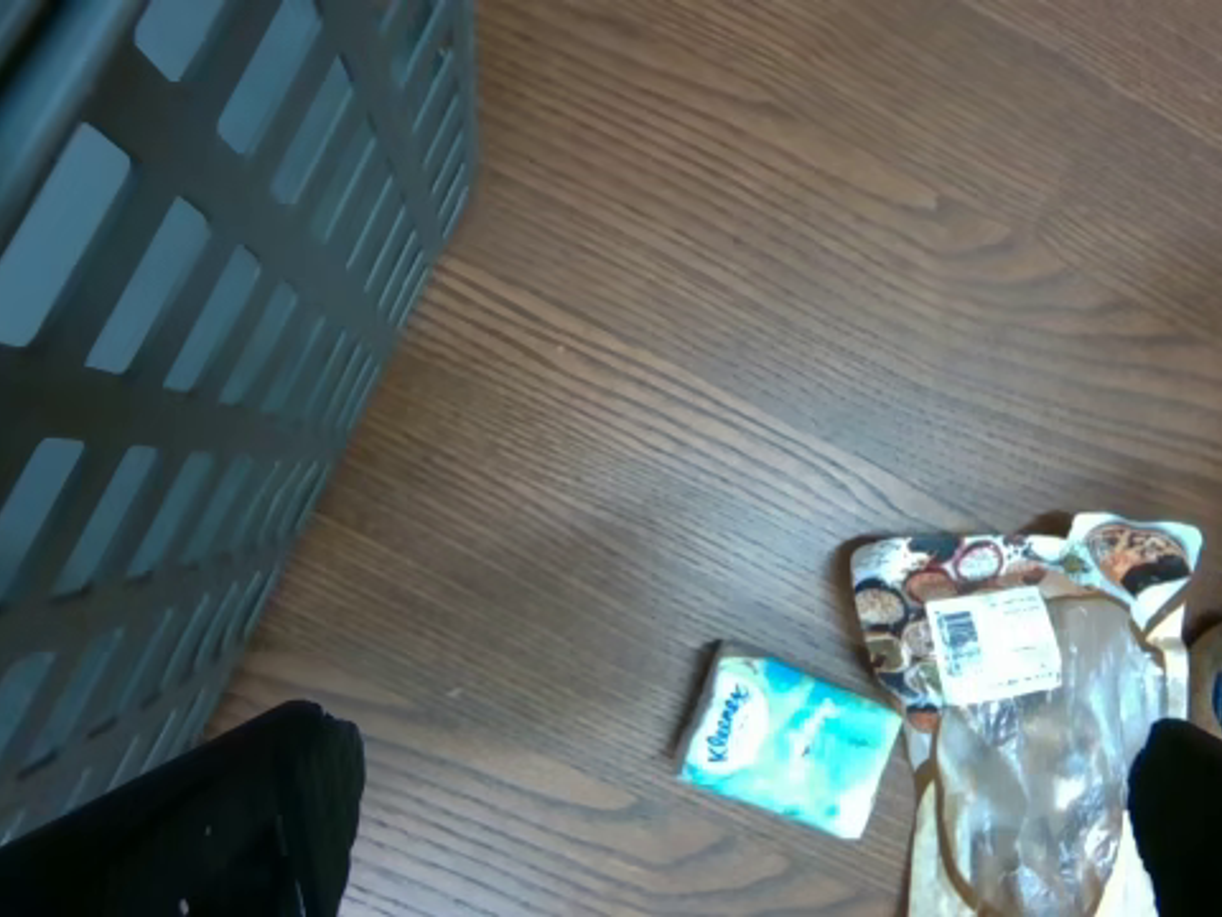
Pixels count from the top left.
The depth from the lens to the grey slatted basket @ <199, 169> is 12.7 cm.
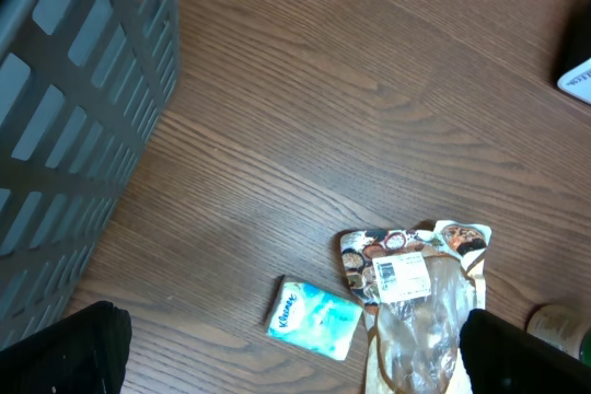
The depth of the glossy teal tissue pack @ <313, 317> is 30.9 cm.
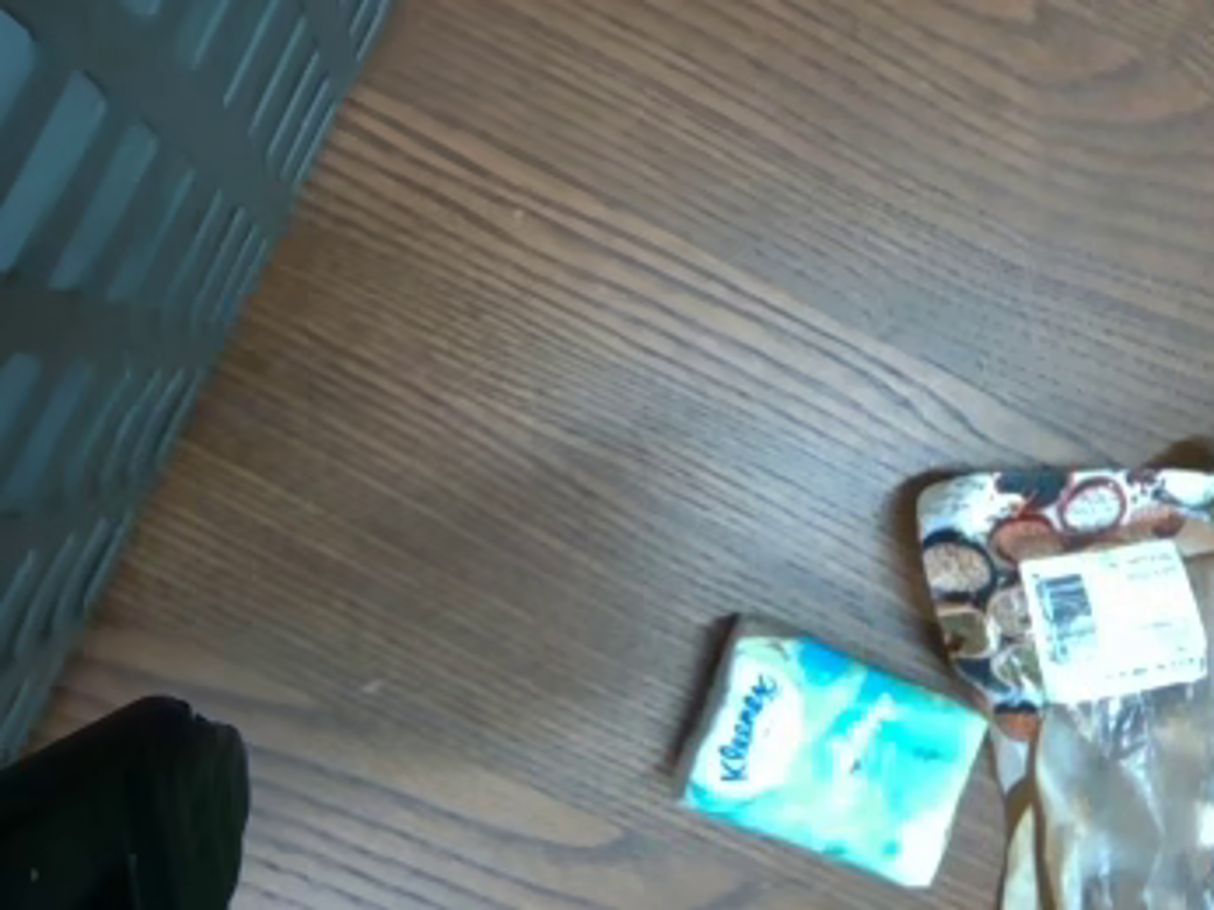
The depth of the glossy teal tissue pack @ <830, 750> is 30.9 cm.
